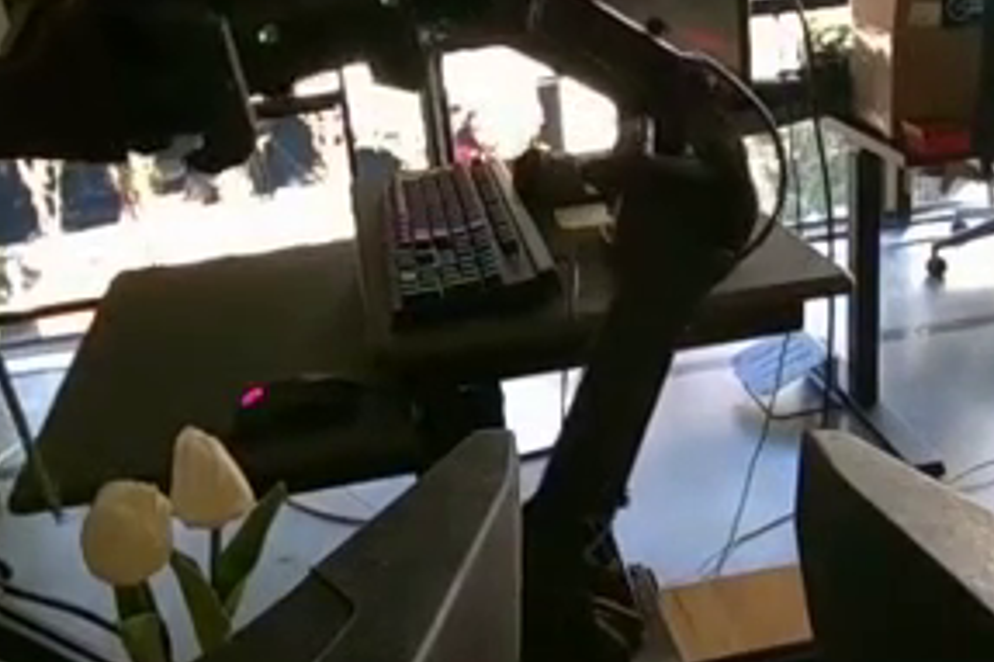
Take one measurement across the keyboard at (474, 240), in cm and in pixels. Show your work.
Real size ≈ 14.5 cm
Endpoints: (390, 253), (534, 231)
Size in pixels = √((534 − 390)² + (253 − 231)²) = 146 px
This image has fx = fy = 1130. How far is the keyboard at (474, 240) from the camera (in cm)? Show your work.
Depth = focal length × real size / size in pixels = 1130 × 14.5 / 146 = 112.2 cm
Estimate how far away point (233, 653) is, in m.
0.06
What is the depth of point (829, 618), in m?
0.10
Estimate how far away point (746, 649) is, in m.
0.77
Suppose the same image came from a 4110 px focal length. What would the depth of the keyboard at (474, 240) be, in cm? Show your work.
Depth = focal length × real size / size in pixels = 4110 × 14.5 / 146 = 408.2 cm
